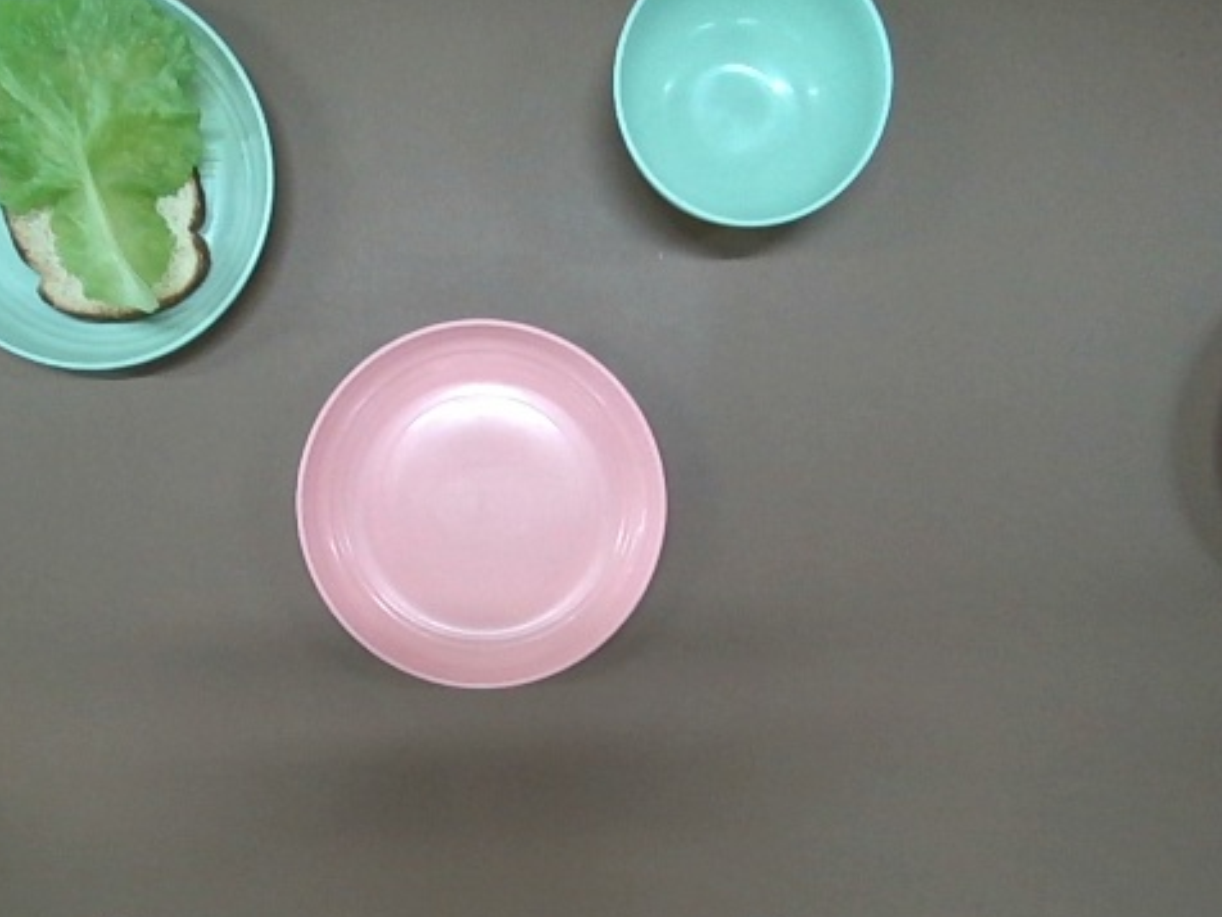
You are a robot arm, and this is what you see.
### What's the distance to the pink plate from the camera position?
I'd say 55.5 cm.

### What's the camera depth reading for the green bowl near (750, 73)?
Around 52.1 cm.

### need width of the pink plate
I'd say 19.7 cm.

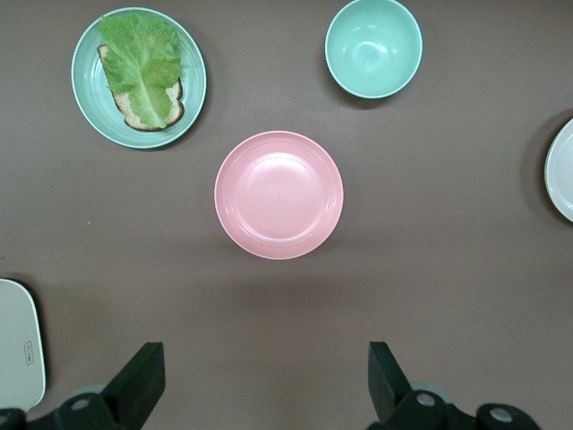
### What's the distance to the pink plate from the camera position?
I'd say 55.5 cm.

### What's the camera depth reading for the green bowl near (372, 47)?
Around 52.0 cm.

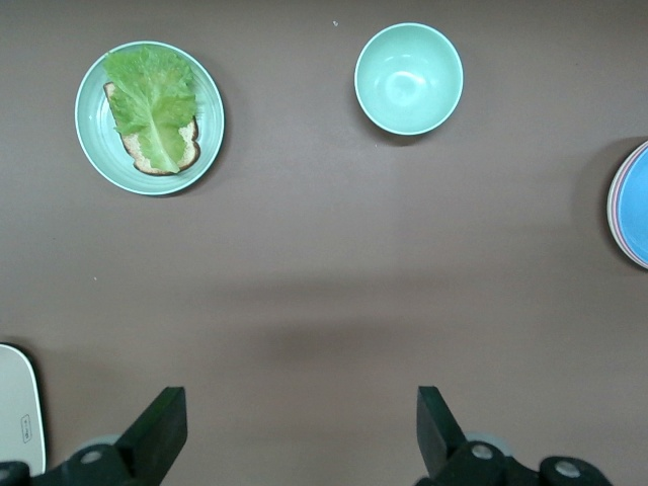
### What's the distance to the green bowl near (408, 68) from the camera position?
I'd say 52.7 cm.

